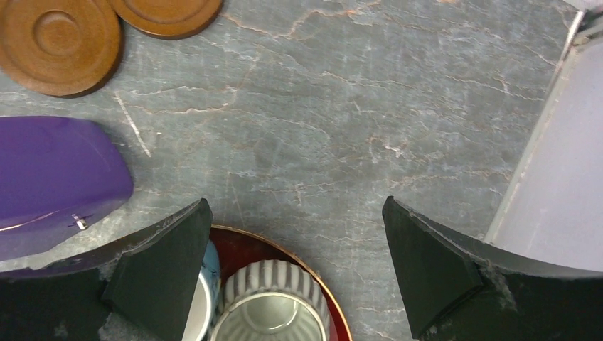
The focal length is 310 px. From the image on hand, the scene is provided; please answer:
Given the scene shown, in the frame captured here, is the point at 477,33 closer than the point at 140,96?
No

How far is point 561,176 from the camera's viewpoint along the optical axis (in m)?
0.31

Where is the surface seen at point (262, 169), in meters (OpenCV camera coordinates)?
(-0.037, -0.002, 0.301)

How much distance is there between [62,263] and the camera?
0.08m

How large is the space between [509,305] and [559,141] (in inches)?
14.11

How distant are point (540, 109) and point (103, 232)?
465 mm

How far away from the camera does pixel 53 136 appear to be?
23.4 centimetres

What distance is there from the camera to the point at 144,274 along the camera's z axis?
0.284ft

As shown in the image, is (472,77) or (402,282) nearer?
(402,282)

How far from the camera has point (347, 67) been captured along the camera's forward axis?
30.7 centimetres

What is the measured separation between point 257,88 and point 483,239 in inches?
11.22

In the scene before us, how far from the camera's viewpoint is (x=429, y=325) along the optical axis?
0.325 ft

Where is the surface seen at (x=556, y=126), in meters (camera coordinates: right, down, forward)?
(0.281, -0.050, 0.334)

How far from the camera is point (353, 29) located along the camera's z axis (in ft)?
1.00

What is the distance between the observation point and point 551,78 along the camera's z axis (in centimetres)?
33.0

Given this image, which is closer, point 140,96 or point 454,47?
point 140,96

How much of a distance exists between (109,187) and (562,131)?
0.45m
